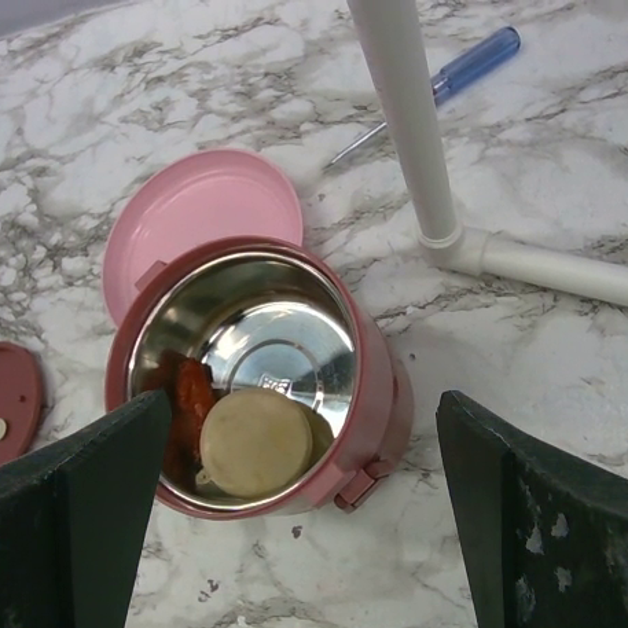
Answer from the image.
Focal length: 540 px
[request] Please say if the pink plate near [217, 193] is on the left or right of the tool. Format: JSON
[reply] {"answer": "left"}
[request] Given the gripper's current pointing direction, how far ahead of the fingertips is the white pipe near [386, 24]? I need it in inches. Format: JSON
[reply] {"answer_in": 5.6}
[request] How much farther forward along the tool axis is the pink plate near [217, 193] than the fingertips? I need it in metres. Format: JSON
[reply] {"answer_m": 0.345}
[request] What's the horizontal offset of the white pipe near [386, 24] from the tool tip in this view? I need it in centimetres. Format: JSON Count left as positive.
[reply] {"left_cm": -3.2}
